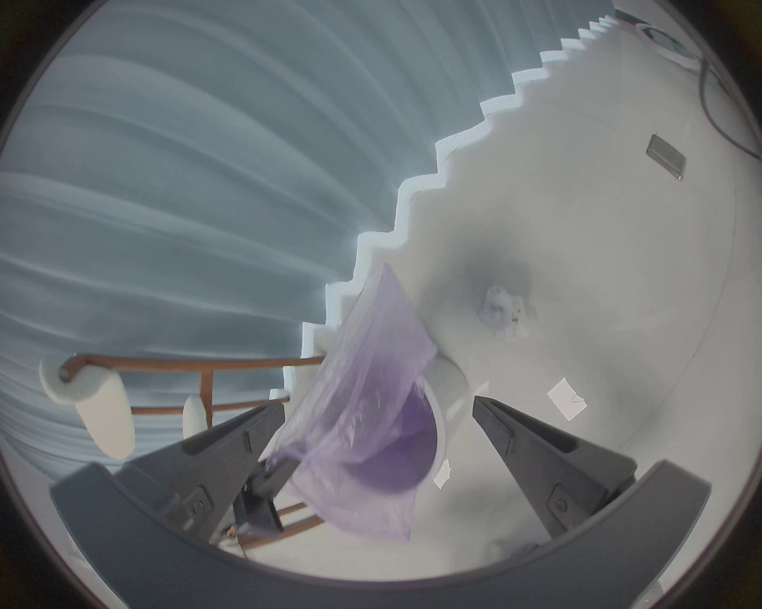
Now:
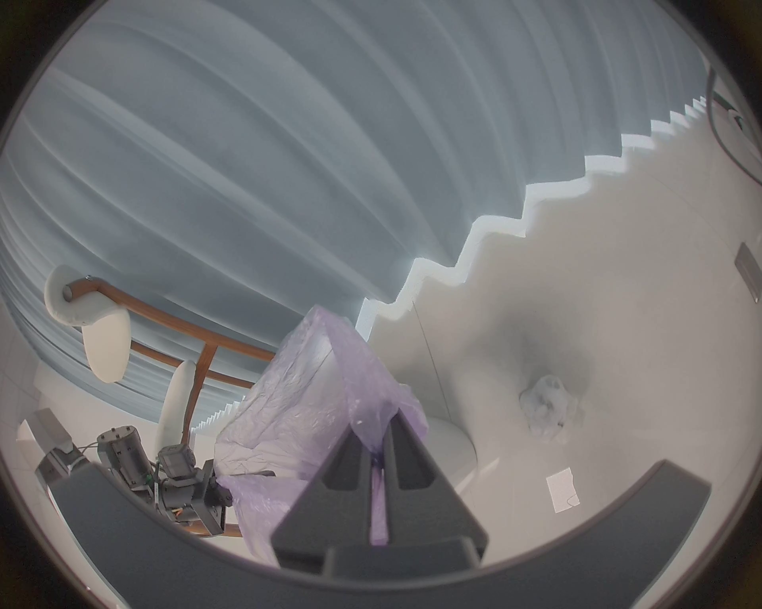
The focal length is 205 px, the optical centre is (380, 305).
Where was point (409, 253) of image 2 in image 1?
[352, 232]
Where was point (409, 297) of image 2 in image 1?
[364, 269]
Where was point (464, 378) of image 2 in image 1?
[431, 317]
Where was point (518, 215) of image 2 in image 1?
[435, 170]
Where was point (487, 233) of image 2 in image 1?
[413, 193]
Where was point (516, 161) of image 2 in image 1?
[419, 126]
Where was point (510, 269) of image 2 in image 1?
[440, 217]
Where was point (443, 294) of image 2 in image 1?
[391, 256]
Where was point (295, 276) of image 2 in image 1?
[259, 284]
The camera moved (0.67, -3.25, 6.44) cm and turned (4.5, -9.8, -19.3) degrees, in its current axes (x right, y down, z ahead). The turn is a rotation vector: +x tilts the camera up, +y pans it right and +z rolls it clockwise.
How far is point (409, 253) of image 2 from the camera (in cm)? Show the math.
In image 1: (352, 232)
Lens distortion: small
Without the rotation = (352, 232) rotated by (-4.5, 9.8, 19.3) degrees = (409, 250)
Parallax in y = 250 - 253 = -3 px, too small to triangulate
Depth ≈ 51.2 cm
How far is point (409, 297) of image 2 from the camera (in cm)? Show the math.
In image 1: (364, 269)
Lens distortion: small
Without the rotation = (364, 269) rotated by (-4.5, 9.8, 19.3) degrees = (409, 288)
Parallax in y = 288 - 297 = -9 px, too small to triangulate
Depth ≈ 56.8 cm
